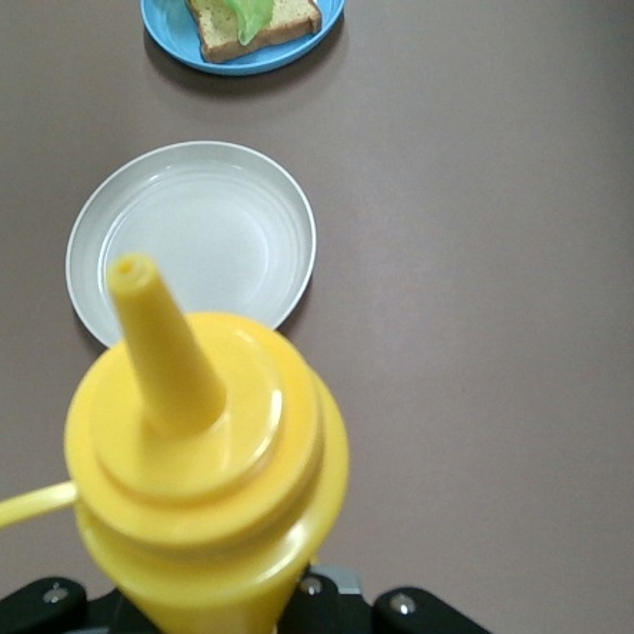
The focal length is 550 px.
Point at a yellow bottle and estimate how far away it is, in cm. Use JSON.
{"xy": [206, 439], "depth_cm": 7.5}
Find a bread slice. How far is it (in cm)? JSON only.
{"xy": [224, 46], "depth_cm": 50.2}
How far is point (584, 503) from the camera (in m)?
0.367
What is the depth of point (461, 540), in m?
0.366
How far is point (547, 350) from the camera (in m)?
0.403
